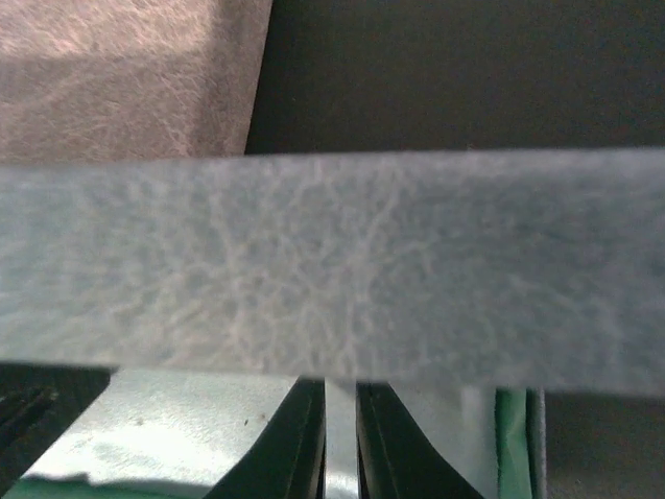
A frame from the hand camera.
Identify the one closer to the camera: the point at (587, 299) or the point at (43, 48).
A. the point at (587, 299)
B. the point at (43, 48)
A.
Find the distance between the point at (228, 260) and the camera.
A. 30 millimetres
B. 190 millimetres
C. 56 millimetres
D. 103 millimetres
A.
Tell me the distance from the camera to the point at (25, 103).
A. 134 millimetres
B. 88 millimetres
B.
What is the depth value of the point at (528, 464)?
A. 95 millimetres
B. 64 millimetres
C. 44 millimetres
A.
